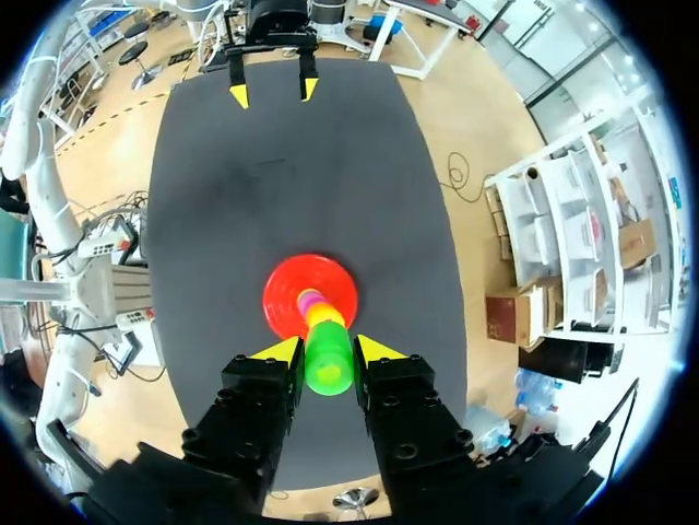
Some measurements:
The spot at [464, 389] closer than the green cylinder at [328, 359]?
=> Nope.
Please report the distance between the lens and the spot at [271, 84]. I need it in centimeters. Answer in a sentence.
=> The camera sees the spot at [271, 84] at a depth of 45.9 cm.
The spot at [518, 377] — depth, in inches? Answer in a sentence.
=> From where the picture was taken, the spot at [518, 377] is about 50.8 in away.
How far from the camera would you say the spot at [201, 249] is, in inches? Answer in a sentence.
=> The spot at [201, 249] sits 15.7 in from the camera.
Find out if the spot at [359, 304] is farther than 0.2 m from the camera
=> Yep.
